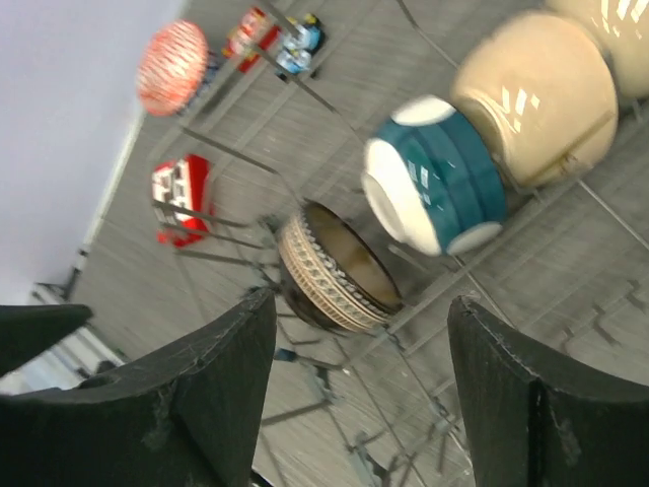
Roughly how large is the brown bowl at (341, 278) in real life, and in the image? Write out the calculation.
Physical size ≈ 10.1 cm
Opposite edges: (282, 229), (379, 326)
Apparent size = √((379 - 282)² + (326 - 229)²) = 137 px
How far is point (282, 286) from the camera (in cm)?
33.4
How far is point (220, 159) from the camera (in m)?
0.55
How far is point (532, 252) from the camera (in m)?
0.37
